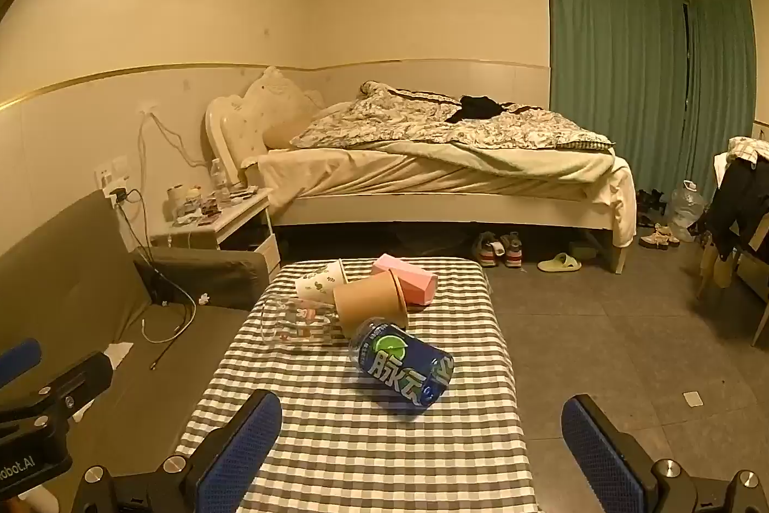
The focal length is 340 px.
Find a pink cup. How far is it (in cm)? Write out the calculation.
Location: (410, 280)
Edges: (373, 265), (434, 294)
Size in the image = sqrt((434 - 373)^2 + (294 - 265)^2) = 68 px
Real size ≈ 10.7 cm
Depth = focal length * real size / size in the image = 340 * 10.7 / 68 = 53.5 cm
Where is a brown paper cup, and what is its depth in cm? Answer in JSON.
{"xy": [372, 301], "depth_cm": 43.8}
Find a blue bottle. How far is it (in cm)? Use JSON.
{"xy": [405, 362], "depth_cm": 34.9}
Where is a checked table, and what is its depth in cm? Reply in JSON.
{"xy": [369, 504], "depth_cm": 27.0}
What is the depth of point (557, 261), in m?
1.678
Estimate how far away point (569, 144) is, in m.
1.322
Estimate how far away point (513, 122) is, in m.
1.648
